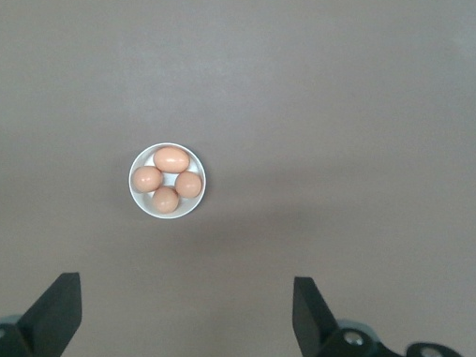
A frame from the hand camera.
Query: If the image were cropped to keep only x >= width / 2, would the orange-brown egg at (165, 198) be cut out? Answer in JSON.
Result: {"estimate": "yes"}
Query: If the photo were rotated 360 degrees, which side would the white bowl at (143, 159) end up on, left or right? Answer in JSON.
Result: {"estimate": "left"}
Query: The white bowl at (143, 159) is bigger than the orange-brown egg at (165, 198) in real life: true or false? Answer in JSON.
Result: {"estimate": "true"}
